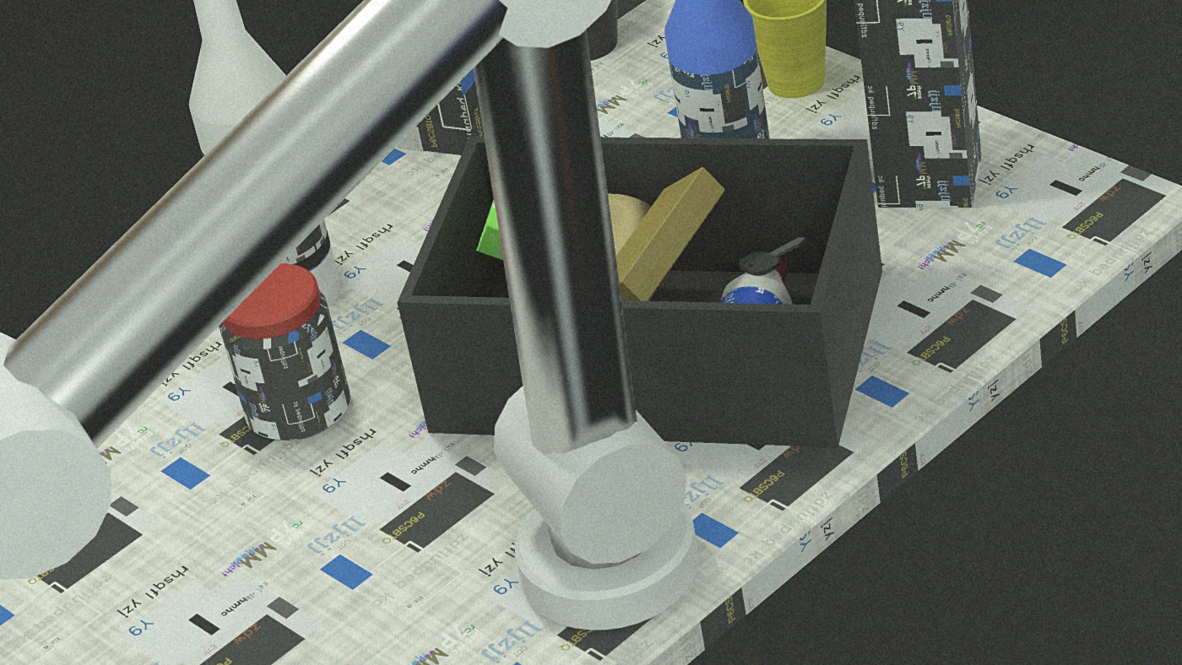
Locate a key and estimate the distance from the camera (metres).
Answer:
(767,260), 2.239 metres

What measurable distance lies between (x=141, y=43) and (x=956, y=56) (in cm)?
198.7

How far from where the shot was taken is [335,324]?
235.1 cm

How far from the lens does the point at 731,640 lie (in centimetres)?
300.5

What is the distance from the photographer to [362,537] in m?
2.152

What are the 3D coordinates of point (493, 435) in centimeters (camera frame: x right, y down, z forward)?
(-7.0, 7.3, 221.9)

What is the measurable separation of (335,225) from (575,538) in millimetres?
549

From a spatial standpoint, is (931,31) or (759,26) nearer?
(931,31)

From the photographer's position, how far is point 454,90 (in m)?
2.462

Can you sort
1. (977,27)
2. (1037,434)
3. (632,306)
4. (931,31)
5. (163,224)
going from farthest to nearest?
(977,27) > (1037,434) > (931,31) > (632,306) > (163,224)

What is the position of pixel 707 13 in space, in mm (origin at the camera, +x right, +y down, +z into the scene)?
(86, -236, 2292)

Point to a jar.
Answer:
[286,357]

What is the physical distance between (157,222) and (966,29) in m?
0.841

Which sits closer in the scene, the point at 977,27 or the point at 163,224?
the point at 163,224

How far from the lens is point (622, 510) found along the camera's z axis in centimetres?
199.4

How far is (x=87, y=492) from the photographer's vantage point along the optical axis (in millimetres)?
1596

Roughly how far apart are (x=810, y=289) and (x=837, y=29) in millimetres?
1575

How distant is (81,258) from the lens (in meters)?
3.680

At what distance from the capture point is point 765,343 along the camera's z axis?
2107 mm
